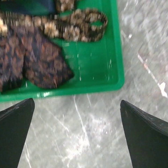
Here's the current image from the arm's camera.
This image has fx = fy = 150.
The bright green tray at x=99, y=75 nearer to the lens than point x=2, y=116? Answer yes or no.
no
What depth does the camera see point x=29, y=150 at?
12.7 in
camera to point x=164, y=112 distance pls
12.8 in
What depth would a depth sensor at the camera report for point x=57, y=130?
12.7 in
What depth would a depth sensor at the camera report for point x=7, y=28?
10.7 in
